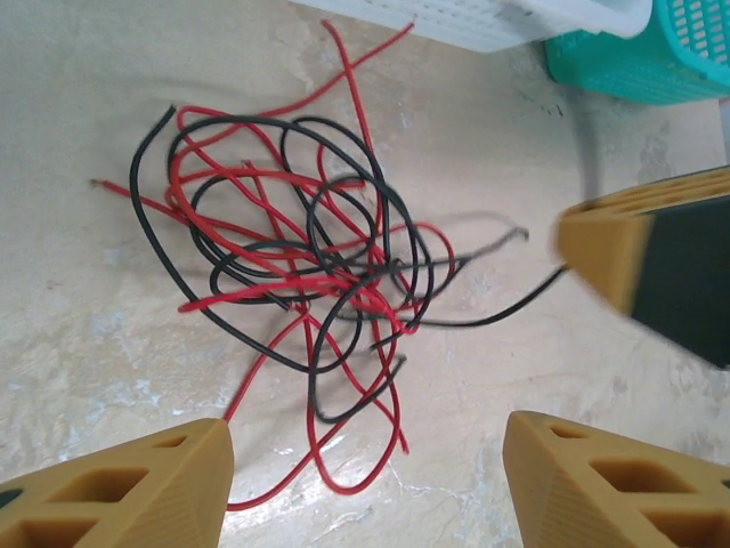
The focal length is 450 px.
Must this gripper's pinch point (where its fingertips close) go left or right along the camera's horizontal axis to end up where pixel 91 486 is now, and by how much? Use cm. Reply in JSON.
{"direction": "left", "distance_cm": 4.4}

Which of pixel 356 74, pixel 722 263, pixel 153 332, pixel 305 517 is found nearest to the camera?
pixel 722 263

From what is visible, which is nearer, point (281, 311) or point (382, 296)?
point (281, 311)

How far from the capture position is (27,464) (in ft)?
0.58

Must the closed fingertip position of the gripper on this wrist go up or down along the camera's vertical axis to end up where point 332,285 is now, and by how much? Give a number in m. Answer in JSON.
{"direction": "up", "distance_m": 0.026}

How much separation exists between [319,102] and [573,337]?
279 mm

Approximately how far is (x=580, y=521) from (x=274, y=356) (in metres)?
0.18

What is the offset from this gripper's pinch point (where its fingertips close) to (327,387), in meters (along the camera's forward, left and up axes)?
(0.157, 0.019, -0.031)

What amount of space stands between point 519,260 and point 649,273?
208 millimetres

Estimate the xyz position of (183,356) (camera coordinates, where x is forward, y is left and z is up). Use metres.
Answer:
(0.212, 0.085, -0.041)

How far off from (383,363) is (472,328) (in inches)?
3.27

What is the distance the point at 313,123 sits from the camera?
0.860 ft

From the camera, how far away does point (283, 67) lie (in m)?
0.26

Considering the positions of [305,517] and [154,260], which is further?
[305,517]

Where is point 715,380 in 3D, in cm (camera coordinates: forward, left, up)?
(50.7, -41.0, -12.6)

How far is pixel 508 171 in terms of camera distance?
0.35 meters

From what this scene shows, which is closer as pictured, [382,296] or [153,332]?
[153,332]

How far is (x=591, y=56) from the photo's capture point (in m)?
0.34

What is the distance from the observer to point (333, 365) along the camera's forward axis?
0.808ft

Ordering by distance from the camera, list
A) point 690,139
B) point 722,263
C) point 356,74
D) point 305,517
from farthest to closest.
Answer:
point 690,139 > point 356,74 > point 305,517 > point 722,263

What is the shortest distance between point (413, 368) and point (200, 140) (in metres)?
0.18

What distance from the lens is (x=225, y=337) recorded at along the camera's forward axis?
22.3 centimetres

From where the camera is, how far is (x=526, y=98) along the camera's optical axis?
0.37 meters

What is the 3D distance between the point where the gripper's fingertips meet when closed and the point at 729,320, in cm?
12.0

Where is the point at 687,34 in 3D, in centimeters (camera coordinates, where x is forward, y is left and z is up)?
(46.9, -34.8, 25.2)

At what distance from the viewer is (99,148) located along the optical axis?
20.2 cm
